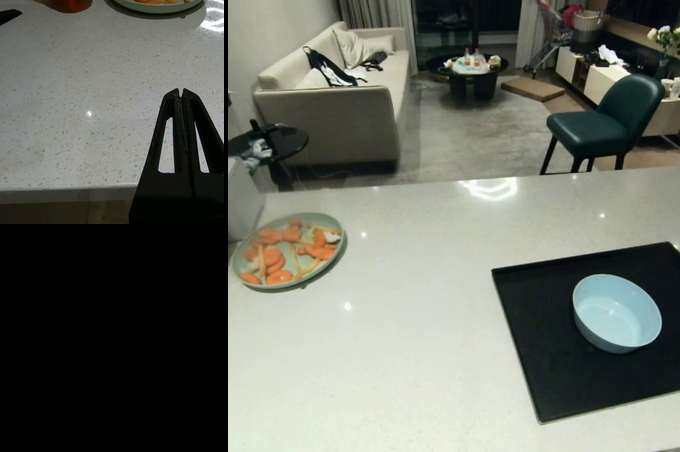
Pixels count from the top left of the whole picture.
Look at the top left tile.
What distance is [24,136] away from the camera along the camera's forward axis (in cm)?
27.5

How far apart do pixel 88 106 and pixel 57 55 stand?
0.357 ft

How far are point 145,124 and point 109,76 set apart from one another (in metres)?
0.090

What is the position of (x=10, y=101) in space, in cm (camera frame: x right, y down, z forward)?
(-11.4, -1.2, 30.9)

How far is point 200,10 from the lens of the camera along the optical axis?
401 mm

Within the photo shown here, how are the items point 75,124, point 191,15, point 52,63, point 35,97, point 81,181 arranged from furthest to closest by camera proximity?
point 191,15
point 52,63
point 35,97
point 75,124
point 81,181

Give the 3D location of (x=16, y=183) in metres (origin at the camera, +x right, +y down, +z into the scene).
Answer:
(-0.083, 0.063, 0.239)

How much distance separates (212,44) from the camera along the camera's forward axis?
34.0 centimetres

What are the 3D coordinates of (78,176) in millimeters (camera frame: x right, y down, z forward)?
(-29, 59, 235)

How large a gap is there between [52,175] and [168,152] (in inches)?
4.35

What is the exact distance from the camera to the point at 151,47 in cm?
34.7

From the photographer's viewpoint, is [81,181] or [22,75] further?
[22,75]

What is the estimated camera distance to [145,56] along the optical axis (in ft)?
1.105

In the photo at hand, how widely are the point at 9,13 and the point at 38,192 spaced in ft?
1.000

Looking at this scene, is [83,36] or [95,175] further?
[83,36]

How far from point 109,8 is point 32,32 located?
5.11 inches

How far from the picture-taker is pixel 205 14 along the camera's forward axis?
1.286 feet

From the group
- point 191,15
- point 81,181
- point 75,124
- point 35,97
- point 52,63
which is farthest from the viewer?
point 191,15

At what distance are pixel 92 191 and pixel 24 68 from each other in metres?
0.196

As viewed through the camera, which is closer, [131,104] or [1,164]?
[1,164]

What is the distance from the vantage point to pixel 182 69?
31.0 centimetres

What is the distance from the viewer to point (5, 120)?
0.958ft

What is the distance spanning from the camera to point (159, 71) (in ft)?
1.031
